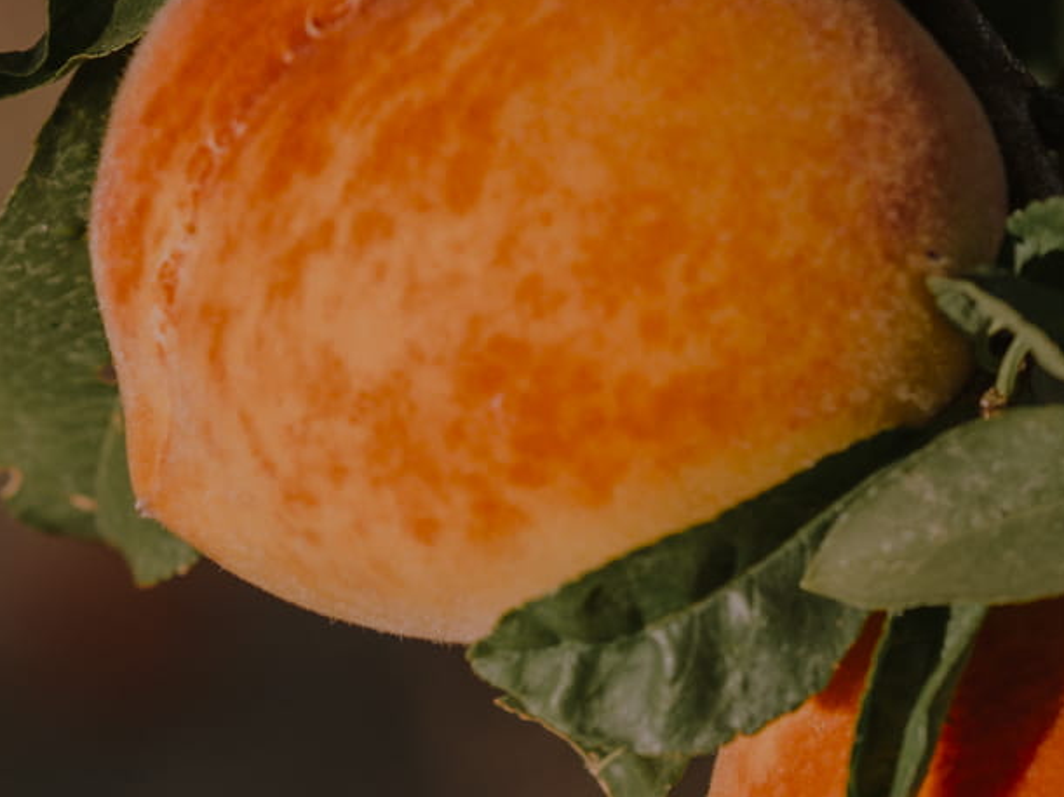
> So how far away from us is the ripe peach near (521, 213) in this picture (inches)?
around 11.8 inches
